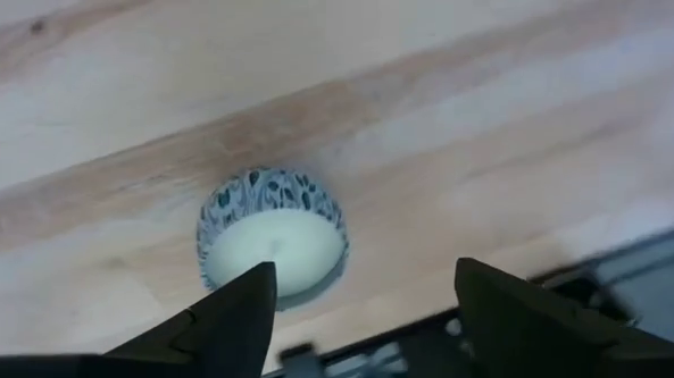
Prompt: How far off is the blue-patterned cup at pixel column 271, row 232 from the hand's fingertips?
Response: 4.6cm.

